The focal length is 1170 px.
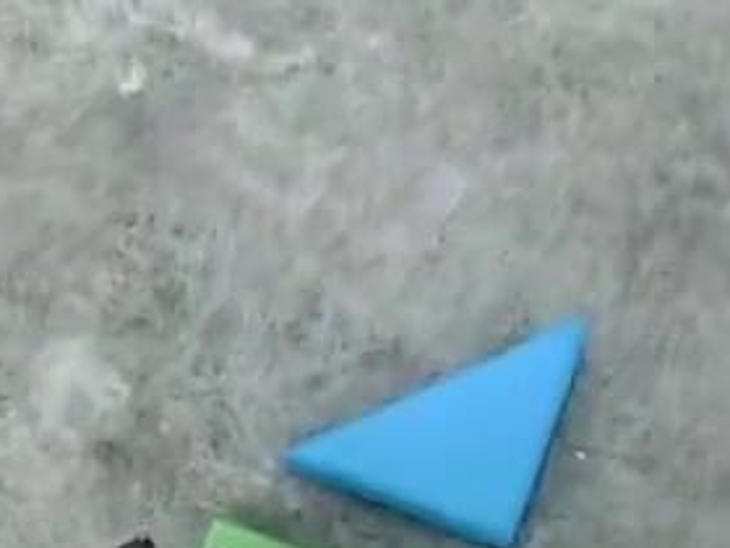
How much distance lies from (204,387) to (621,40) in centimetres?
8.2

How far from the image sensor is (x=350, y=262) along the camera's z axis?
17.6cm

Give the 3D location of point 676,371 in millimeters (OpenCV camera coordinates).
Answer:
(48, 15, 185)

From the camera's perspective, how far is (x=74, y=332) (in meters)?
0.168

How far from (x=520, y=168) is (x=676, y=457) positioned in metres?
0.050

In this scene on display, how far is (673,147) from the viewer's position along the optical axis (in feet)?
0.613

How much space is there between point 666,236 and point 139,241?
80 mm

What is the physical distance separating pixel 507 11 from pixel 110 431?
8.6 centimetres

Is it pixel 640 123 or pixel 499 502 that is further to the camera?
pixel 640 123

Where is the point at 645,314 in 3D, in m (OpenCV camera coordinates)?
(0.043, 0.006, 0.184)

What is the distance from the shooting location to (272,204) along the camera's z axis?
0.573ft

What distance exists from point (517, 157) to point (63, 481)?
0.272 feet

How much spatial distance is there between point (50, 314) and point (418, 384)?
56 millimetres

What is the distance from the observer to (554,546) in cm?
17.9

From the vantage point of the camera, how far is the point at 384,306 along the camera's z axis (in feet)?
0.581

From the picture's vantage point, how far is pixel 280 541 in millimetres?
171

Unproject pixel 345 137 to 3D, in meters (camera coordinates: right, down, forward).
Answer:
(-0.003, -0.020, 0.177)

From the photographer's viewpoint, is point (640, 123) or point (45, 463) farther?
point (640, 123)

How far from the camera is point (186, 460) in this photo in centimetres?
17.0

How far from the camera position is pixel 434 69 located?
0.592ft
